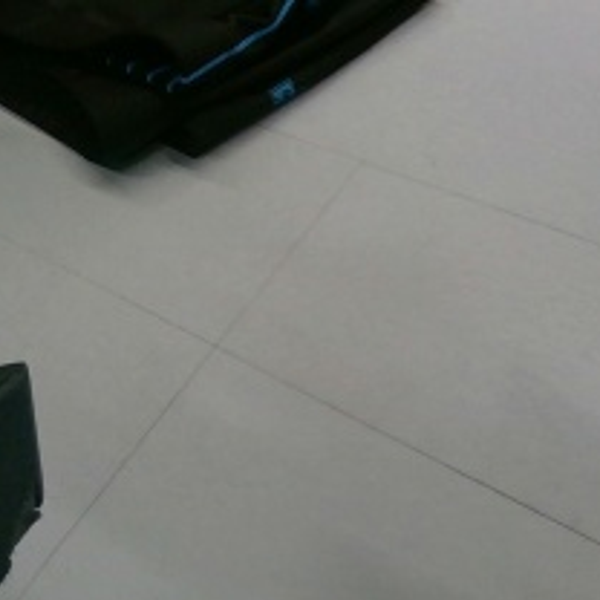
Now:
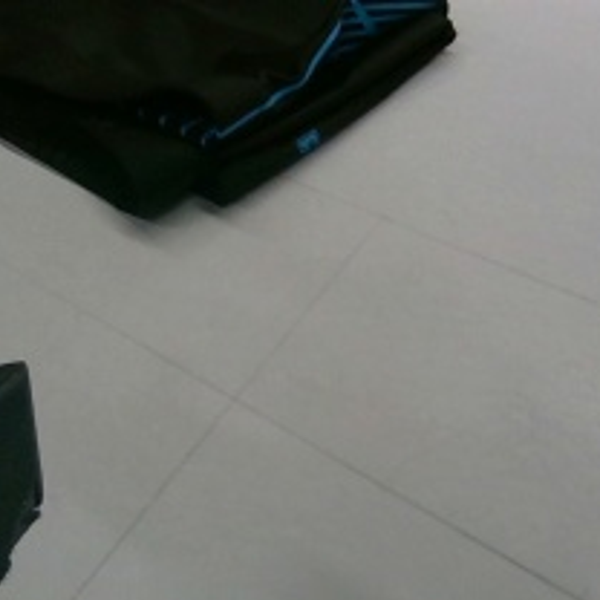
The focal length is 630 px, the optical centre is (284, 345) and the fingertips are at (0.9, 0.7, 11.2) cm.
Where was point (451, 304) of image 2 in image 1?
[434, 244]
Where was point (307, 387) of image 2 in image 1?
[288, 332]
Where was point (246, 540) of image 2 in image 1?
[232, 485]
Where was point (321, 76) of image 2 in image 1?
[295, 19]
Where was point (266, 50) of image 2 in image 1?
out of view
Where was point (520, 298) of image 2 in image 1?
[504, 236]
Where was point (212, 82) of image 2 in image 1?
[175, 24]
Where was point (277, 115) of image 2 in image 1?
[248, 61]
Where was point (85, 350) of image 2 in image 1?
[61, 304]
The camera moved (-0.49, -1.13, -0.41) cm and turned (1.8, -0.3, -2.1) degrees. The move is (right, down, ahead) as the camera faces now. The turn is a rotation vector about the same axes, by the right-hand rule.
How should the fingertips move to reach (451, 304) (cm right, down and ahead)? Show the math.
In image 1: (434, 244)
Lens distortion: small
Corrected for the turn = (434, 244) rotated by (-1.8, 0.3, 2.1) degrees = (440, 270)
Parallax in y = 270 − 304 = -34 px
Pixels from centre = 270 − 345 = -75 px
Depth = (focal length × move down − pixels from centre × move ahead) / parallax = (630 × (-1.13) − (-75) × (-0.41)) / (-34) = (-711.9 − 30.75) / (-34) = -742.65 / (-34) = 21.8 cm
Right of the camera = (x − centre x) × depth / focal length = (451 − 284) × 21.8 / 630 = 5.8 cm
Down from the camera = (y − centre y) × depth / focal length = (304 − 345) × 21.8 / 630 = -1.4 cm
Offset = (right, down, depth) − fingertips = (5.8, -1.4, 21.8) − (0.9, 0.7, 11.2) = (4.9, -2.1, 10.6) cm
Between the fingers? no
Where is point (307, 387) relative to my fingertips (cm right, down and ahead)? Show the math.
In image 1: (288, 332)
Lens distortion: small
Corrected for the turn = (288, 332) rotated by (-1.8, 0.3, 2.1) degrees = (291, 352)
Parallax in y = 352 − 387 = -35 px
Pixels from centre = 352 − 345 = 7 px
Depth = (focal length × move down − pixels from centre × move ahead) / parallax = (630 × (-1.13) − 7 × (-0.41)) / (-35) = (-711.9 − (-2.87)) / (-35) = -709.03 / (-35) = 20.3 cm
Right of the camera = (x − centre x) × depth / focal length = (307 − 284) × 20.3 / 630 = 0.7 cm
Down from the camera = (y − centre y) × depth / focal length = (387 − 345) × 20.3 / 630 = 1.4 cm
Offset = (right, down, depth) − fingertips = (0.7, 1.4, 20.3) − (0.9, 0.7, 11.2) = (-0.2, 0.7, 9.1) cm
Between the fingers? no
